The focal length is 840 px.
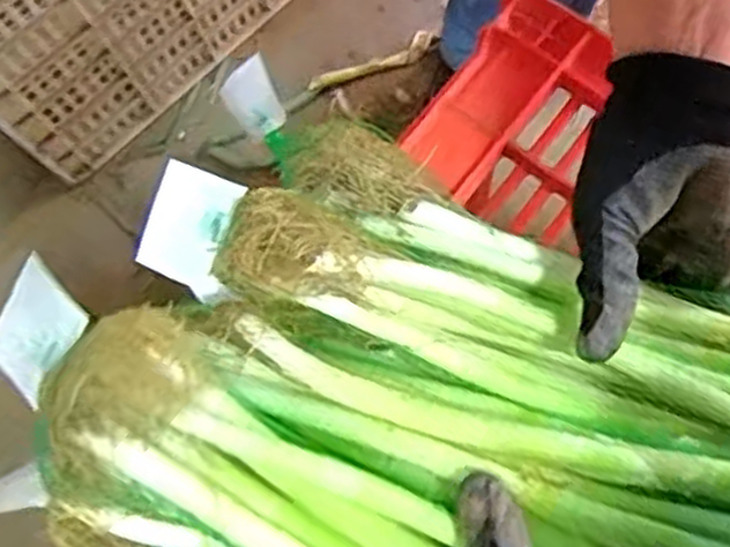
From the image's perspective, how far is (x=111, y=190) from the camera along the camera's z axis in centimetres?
121.5

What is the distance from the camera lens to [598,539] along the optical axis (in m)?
0.341

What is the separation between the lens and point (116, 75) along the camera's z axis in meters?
1.107

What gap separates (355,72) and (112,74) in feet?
1.084

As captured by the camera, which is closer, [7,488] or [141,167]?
[7,488]

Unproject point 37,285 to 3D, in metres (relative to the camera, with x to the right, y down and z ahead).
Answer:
(-0.136, 0.002, 0.379)

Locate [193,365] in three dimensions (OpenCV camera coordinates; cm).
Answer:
(-6.9, 3.5, 37.3)

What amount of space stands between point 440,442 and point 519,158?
202 mm

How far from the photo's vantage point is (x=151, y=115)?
47.75 inches

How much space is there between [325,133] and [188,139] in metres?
0.808

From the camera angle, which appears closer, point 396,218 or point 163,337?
point 163,337

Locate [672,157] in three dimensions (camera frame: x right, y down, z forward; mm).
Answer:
(133, -50, 347)

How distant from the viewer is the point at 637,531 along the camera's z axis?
33.2cm

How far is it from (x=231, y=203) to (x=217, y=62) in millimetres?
873

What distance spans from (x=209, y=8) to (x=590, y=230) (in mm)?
911

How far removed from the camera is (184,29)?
1142 millimetres

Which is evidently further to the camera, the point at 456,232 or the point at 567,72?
the point at 567,72

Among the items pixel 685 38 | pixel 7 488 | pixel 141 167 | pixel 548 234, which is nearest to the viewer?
pixel 685 38

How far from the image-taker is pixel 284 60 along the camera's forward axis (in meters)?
1.211

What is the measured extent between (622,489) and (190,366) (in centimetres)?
18.2

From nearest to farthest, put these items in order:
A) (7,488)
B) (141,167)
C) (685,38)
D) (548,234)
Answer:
(685,38) → (7,488) → (548,234) → (141,167)

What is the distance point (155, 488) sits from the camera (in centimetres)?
35.8

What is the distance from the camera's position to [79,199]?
1.196 metres
